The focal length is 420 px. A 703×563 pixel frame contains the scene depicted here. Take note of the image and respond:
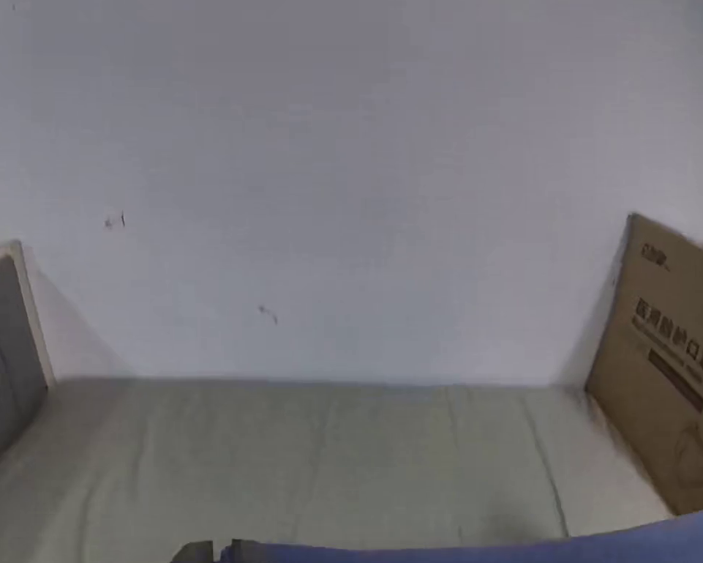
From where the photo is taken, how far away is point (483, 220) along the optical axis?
931 millimetres

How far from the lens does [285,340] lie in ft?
3.12

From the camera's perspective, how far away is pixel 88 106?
715 millimetres

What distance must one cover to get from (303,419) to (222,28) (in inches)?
32.09

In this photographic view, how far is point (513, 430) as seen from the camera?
0.88 metres

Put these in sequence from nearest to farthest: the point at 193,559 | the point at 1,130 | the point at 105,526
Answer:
the point at 193,559 → the point at 105,526 → the point at 1,130

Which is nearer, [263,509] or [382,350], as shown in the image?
[263,509]

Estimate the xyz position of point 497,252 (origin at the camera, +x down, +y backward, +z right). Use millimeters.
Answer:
(-77, -960, 342)

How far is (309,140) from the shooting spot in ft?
2.70

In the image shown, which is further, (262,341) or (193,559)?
(262,341)

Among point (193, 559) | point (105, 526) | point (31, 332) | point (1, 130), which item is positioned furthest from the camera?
point (31, 332)

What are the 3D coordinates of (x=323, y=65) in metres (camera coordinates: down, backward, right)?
(-0.430, -0.780, -0.028)

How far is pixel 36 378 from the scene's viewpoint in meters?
0.76

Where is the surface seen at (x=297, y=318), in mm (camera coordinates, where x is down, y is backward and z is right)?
(84, -938, -122)

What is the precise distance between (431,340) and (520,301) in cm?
24.7

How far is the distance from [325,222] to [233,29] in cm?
43.9

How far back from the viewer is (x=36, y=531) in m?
0.44

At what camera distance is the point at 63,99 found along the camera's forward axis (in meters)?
0.69

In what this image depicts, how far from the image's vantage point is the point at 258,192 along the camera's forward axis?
840 mm

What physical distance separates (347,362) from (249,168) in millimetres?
494

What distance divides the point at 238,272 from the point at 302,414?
336 mm

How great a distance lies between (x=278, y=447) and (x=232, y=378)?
273 millimetres

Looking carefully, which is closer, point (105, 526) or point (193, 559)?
point (193, 559)
